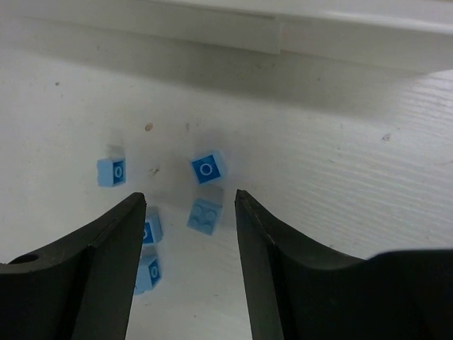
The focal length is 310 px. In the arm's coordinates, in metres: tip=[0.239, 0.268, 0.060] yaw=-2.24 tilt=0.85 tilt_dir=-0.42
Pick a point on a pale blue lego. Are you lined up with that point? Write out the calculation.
Pale blue lego: pixel (205, 213)
Going straight down, the gripper lands at: (208, 187)
Gap right in the picture ≈ -0.001 m
Gap up in the picture ≈ -0.013 m
Picture right, in the arm's axes = (cos(yaw), sin(yaw)) = (cos(-2.24), sin(-2.24)) = (-0.620, -0.784)
Picture up, in the arm's axes = (-sin(yaw), cos(yaw)) = (0.784, -0.620)
Move = gap right * picture right + gap up * picture up = -0.001 * (-0.620, -0.784) + (-0.013) * (0.784, -0.620) = (-0.010, 0.009) m
Goal = tip + move = (0.239, 0.268) + (-0.010, 0.009) = (0.229, 0.277) m
Length of the move = sqrt((-0.010)^2 + 0.009^2) = 0.013 m
Lined up (within 0.02 m)? 0.013 < 0.02, so yes
